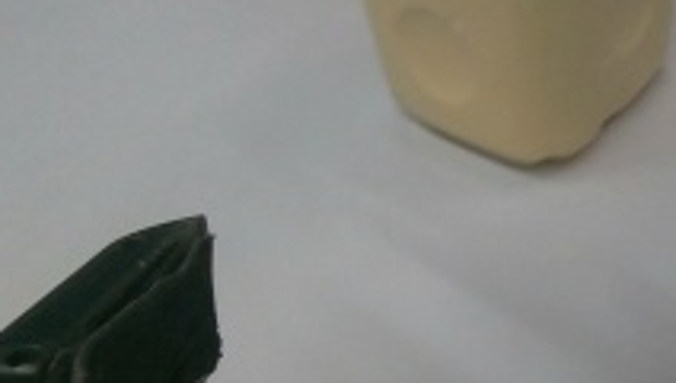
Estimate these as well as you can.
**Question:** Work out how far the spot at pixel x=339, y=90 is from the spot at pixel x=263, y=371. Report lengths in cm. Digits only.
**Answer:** 12.6

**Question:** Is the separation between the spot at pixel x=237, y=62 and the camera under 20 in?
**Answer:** yep

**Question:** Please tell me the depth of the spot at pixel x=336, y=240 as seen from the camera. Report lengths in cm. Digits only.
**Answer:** 22.6

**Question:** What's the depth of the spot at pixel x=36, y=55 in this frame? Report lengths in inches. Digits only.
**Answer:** 14.6

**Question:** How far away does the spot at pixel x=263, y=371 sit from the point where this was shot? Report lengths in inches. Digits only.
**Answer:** 7.8

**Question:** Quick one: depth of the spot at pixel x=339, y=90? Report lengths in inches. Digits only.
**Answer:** 11.1

